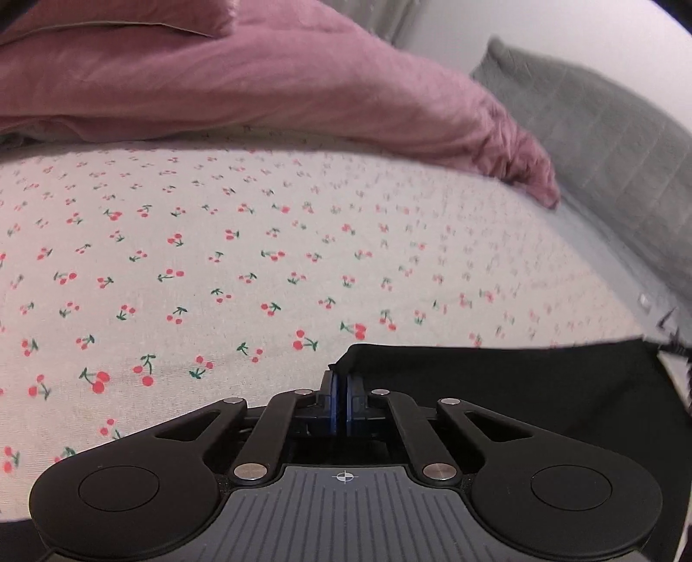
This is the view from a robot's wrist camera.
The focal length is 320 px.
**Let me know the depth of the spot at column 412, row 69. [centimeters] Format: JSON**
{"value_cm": 43.9}

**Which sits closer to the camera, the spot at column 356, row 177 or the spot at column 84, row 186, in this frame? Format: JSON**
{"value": "spot at column 84, row 186"}

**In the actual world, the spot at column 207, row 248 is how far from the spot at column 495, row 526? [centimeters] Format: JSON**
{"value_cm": 21.6}

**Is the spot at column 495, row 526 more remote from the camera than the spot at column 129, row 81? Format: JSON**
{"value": false}

